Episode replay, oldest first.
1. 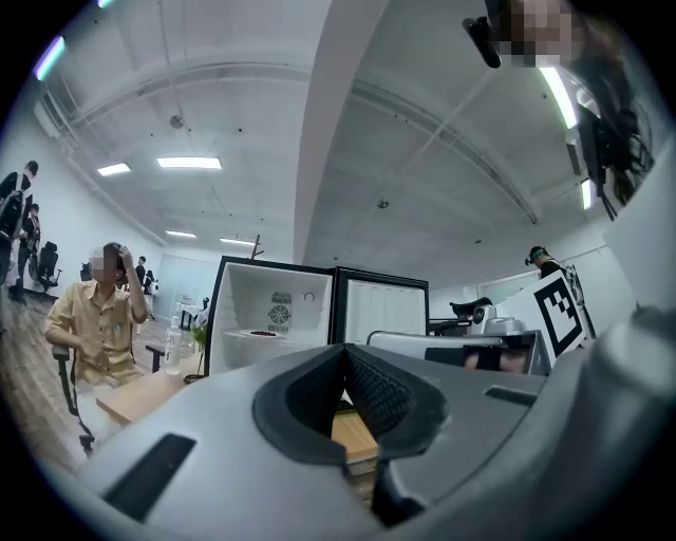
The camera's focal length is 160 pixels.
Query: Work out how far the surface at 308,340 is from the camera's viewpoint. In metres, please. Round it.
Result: 0.7m
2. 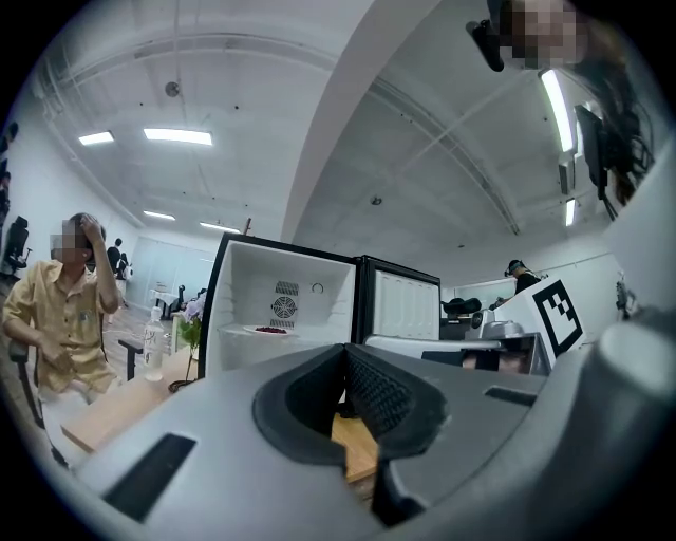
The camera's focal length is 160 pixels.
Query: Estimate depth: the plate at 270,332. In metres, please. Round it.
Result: 0.4m
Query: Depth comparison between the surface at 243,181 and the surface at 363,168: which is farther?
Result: The surface at 243,181
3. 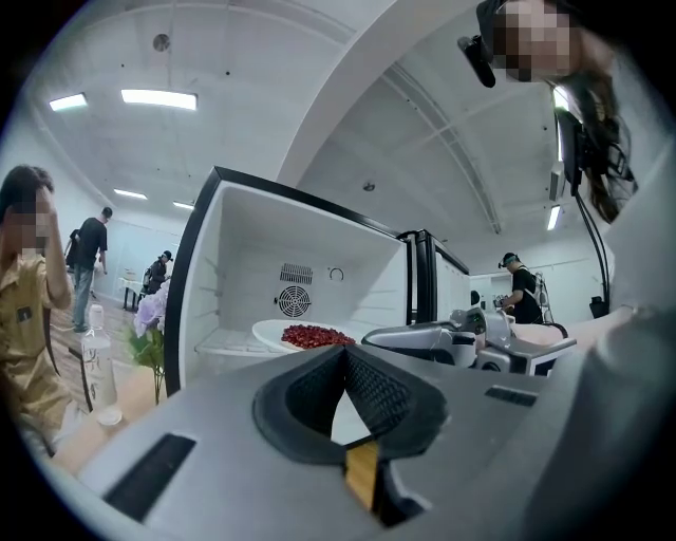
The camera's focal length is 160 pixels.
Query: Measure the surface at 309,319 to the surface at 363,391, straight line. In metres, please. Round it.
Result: 0.4m
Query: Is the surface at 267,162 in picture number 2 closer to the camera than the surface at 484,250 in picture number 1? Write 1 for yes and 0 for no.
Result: 1
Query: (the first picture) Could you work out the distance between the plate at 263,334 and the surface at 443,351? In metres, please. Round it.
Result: 0.6m
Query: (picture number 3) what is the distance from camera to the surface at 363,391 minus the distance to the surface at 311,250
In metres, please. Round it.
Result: -0.3m
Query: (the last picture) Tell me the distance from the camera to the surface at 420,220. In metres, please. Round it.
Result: 3.8m
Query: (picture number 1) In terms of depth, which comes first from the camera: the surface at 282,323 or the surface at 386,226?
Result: The surface at 282,323
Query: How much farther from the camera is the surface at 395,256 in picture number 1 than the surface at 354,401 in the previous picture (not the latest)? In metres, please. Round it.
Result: 4.9m
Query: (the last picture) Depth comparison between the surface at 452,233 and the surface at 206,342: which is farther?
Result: The surface at 452,233
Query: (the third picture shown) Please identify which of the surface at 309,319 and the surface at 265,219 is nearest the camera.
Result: The surface at 265,219
